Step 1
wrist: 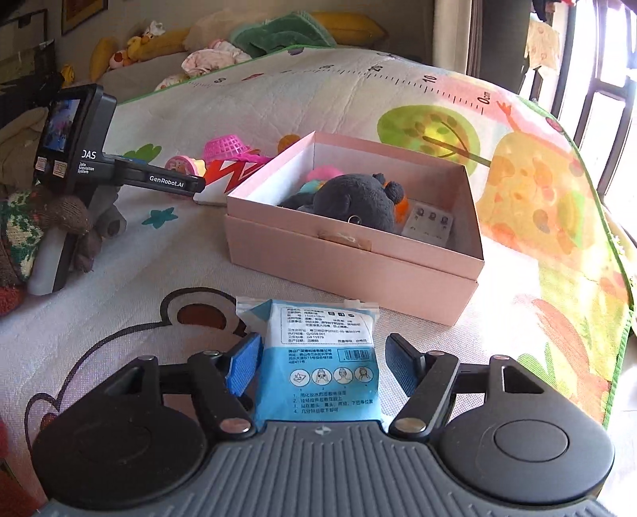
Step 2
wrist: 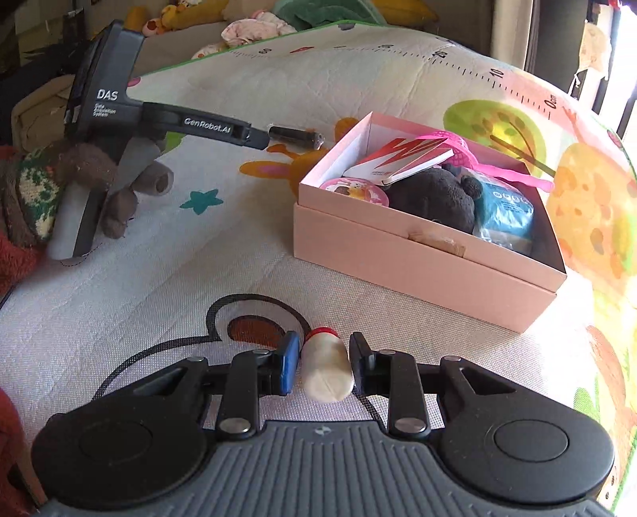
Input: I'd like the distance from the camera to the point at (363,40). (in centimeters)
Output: Close to 48.2 cm.
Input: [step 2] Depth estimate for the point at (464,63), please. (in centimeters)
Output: That's 35.9 cm.
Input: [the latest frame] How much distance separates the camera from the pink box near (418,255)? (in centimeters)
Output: About 19.4 cm.
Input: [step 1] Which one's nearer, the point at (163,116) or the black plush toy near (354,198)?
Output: I'd say the black plush toy near (354,198).
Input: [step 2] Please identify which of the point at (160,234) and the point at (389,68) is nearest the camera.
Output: the point at (160,234)
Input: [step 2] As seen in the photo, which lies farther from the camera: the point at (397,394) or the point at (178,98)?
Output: It's the point at (178,98).
